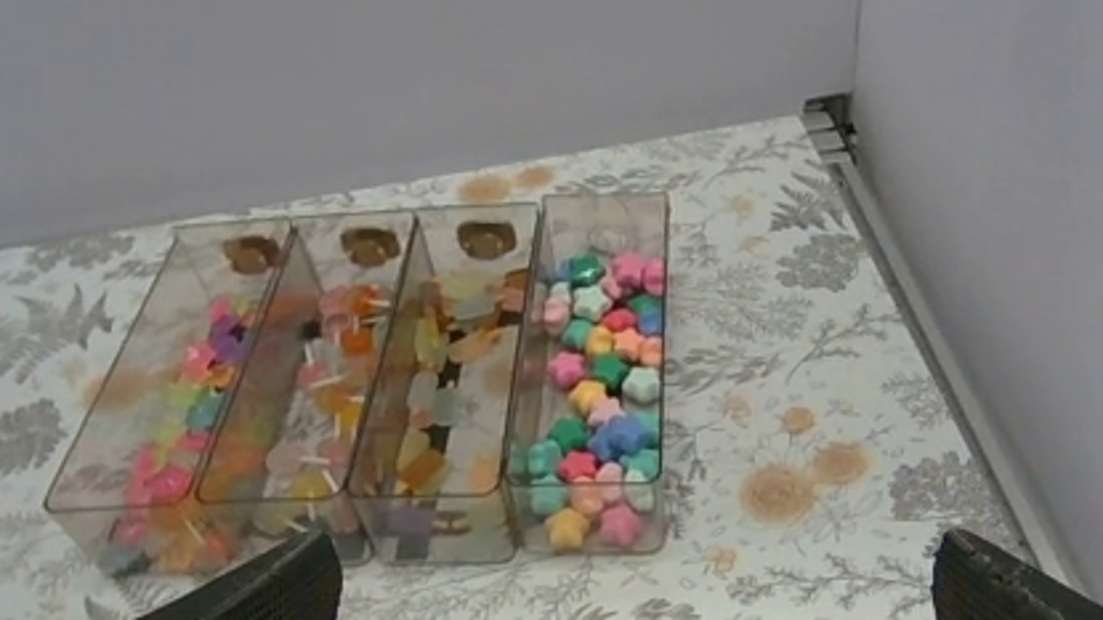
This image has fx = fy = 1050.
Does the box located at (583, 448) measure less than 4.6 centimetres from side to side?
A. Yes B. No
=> B
